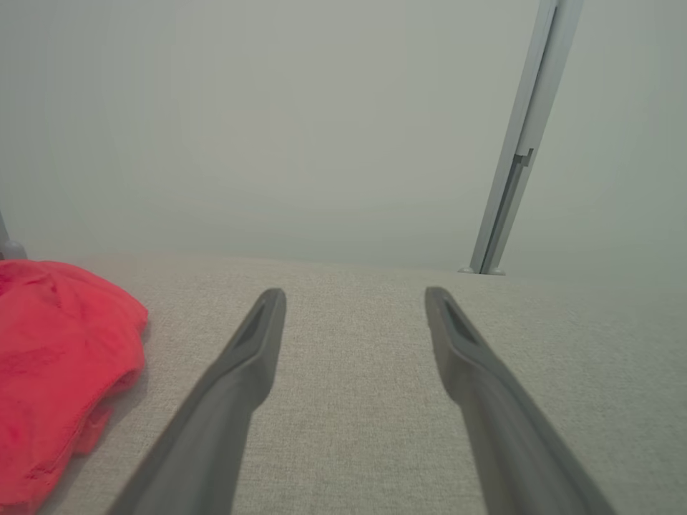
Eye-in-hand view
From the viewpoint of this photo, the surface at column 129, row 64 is 23 inches away.
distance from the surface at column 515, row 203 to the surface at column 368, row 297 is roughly 20 inches
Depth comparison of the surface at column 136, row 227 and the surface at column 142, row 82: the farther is the surface at column 136, row 227.
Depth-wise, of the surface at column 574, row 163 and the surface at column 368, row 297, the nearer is the surface at column 368, row 297.
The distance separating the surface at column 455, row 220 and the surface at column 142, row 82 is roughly 24 inches.
